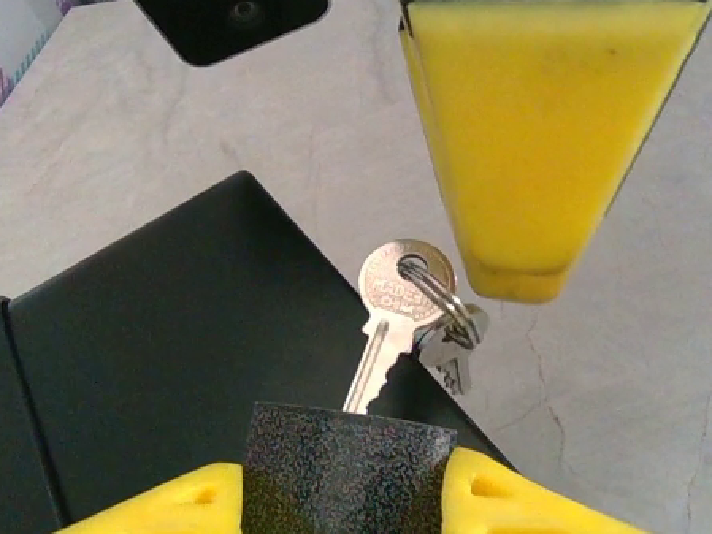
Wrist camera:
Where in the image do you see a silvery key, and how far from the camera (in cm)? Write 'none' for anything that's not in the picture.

column 390, row 333, 10.6 centimeters

